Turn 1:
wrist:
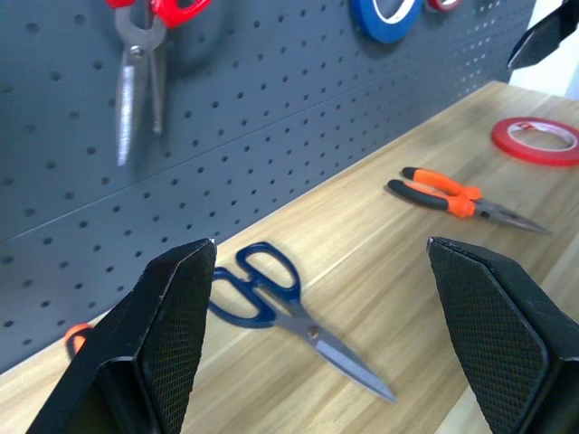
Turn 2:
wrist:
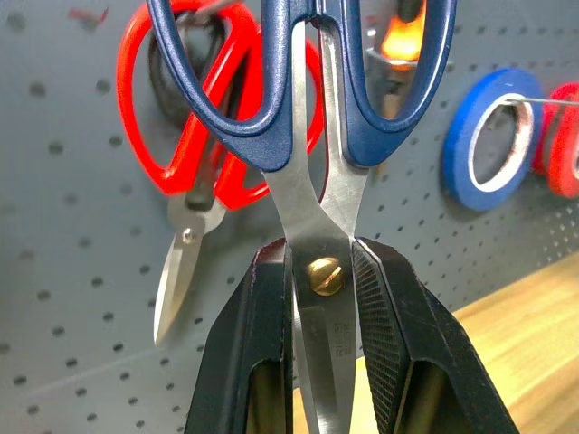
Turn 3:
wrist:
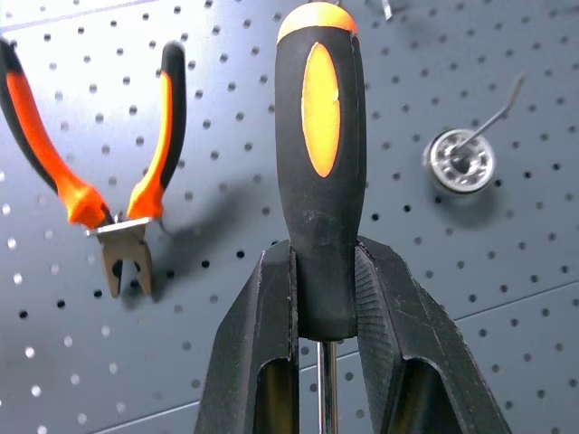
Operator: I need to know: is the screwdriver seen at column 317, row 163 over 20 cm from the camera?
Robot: No.
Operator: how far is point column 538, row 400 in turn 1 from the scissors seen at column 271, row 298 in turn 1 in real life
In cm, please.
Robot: ~25.0 cm.
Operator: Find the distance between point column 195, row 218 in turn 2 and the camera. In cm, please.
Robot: ~17.9 cm.
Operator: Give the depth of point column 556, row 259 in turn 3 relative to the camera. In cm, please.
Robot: ~26.3 cm.
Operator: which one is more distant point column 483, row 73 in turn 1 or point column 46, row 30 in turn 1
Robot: Point column 483, row 73 in turn 1.
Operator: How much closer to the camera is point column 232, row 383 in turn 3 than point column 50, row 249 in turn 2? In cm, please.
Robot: 12.7 cm.
